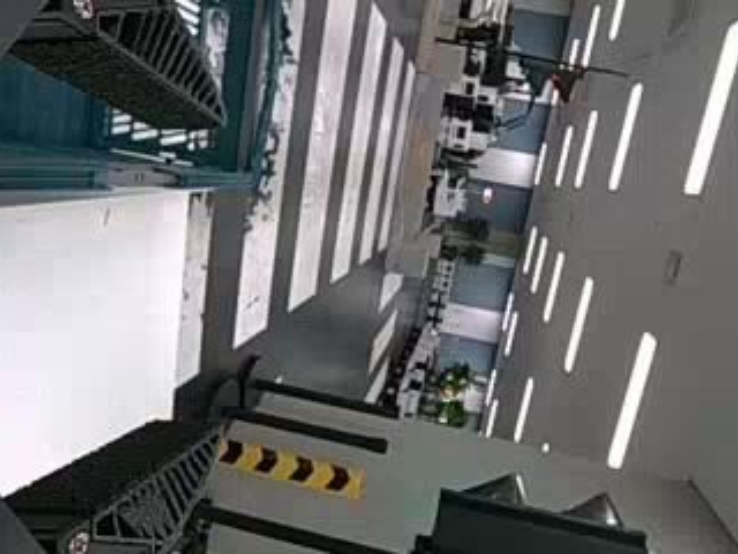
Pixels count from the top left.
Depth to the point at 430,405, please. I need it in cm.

Its depth is about 1120 centimetres.

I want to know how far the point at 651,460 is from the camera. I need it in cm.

348 centimetres.

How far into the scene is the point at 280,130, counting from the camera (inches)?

Estimated at 106 inches.

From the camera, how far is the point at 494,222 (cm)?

That's 1389 centimetres.

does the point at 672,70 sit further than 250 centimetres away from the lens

Yep.

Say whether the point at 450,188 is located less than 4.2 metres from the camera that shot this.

Nope.

